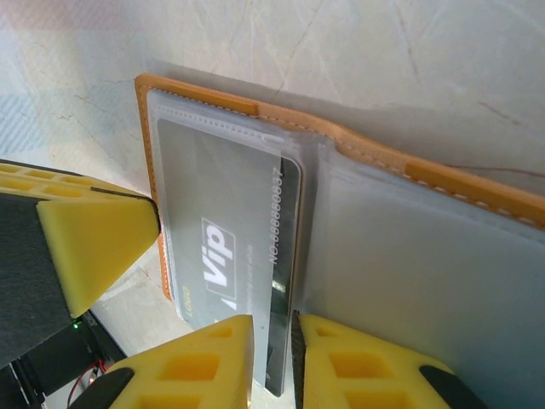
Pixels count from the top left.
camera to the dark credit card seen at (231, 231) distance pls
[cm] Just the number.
9.6
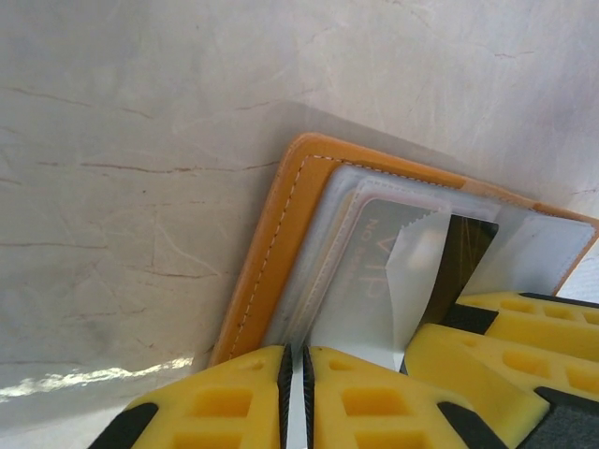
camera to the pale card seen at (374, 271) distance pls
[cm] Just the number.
9.1
